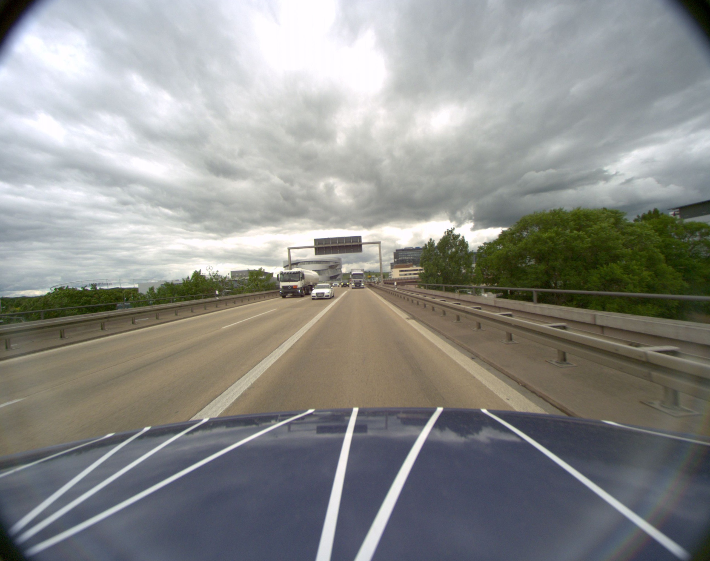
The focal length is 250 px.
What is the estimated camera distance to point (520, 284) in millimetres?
40929

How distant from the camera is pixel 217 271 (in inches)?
1310

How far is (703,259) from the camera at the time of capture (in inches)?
1628

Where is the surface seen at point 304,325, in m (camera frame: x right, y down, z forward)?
(-2.07, 1.67, 9.91)

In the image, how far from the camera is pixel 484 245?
58.3 m

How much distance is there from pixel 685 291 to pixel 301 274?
60976mm

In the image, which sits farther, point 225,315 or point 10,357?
point 225,315

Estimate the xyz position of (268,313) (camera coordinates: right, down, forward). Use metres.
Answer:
(-5.20, 1.76, 14.66)

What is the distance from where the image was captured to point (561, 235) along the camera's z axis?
36922 mm

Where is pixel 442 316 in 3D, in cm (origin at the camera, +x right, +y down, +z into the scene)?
(328, 127, 950)

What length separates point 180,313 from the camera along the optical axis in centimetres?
1550

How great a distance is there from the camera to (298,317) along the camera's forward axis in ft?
39.9

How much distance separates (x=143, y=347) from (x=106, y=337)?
10.9ft

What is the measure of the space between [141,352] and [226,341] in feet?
7.04

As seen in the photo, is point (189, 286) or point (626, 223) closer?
point (189, 286)

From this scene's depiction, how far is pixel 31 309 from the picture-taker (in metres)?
32.0

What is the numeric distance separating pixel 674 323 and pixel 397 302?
59.8 m

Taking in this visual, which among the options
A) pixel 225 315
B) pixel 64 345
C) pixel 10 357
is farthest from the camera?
pixel 225 315

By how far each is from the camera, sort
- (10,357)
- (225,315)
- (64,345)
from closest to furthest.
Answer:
(10,357) < (64,345) < (225,315)

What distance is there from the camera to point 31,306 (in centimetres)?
3140

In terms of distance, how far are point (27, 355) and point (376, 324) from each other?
405 inches

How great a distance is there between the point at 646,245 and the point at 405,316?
46.5 meters

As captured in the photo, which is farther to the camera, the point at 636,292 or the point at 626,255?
the point at 626,255
